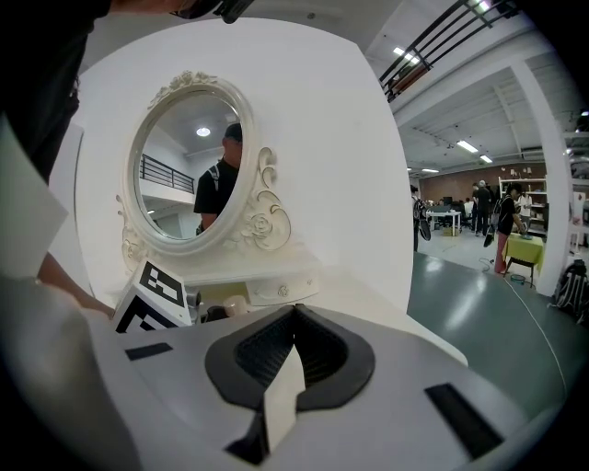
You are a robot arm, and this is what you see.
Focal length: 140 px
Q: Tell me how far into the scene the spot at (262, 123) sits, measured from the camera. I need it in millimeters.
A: approx. 355 millimeters
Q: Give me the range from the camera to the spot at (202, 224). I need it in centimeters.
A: approx. 37.7 centimeters
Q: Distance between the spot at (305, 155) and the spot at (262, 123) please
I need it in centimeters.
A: approx. 16.8 centimeters
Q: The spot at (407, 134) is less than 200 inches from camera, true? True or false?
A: true
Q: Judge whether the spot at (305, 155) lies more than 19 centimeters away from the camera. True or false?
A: true
